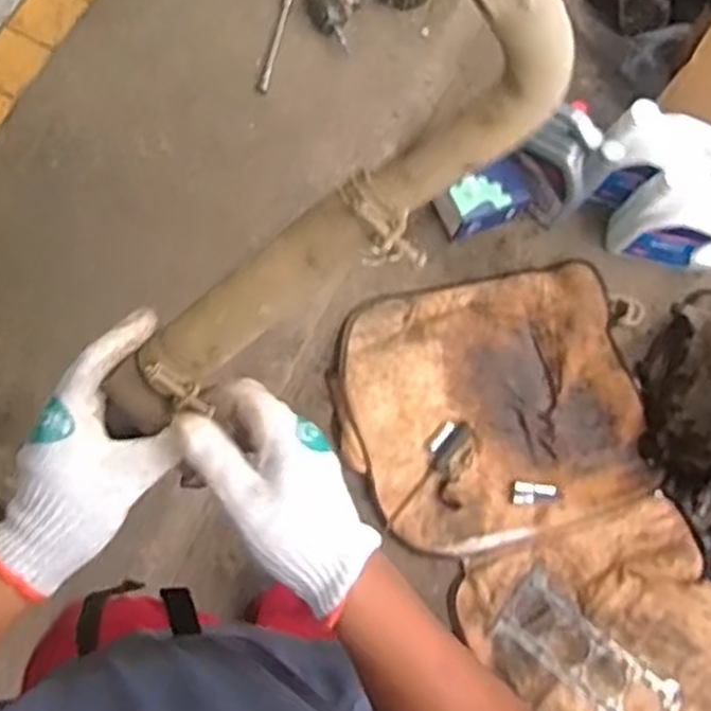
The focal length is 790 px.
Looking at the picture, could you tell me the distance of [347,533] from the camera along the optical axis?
0.499 meters

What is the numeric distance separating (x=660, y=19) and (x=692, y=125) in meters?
0.349

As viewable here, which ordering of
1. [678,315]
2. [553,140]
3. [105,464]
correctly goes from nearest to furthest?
[105,464]
[553,140]
[678,315]

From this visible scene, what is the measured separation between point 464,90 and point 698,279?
652 mm

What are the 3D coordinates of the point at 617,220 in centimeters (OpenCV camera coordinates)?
(53.7, -28.4, 168.9)

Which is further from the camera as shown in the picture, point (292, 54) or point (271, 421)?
point (292, 54)

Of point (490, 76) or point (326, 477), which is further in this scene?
point (490, 76)

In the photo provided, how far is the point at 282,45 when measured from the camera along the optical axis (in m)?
1.732

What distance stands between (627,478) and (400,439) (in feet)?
1.437

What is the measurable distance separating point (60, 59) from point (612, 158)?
1199mm

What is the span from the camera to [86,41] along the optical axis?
1.700 metres

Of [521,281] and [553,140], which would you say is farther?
[521,281]

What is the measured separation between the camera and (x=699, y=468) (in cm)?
153.7

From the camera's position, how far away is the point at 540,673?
5.088 feet

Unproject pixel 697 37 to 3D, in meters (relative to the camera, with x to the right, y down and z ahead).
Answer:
(0.691, -0.649, 1.627)

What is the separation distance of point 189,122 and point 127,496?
1.345 meters

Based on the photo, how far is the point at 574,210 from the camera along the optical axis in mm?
1678

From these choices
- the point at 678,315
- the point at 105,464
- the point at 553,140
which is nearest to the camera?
the point at 105,464

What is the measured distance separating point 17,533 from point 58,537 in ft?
0.089

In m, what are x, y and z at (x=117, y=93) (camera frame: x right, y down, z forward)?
(-0.527, -0.578, 1.656)

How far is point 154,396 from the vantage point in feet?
1.636

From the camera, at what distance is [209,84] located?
1692 mm

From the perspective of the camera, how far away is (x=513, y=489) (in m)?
1.608
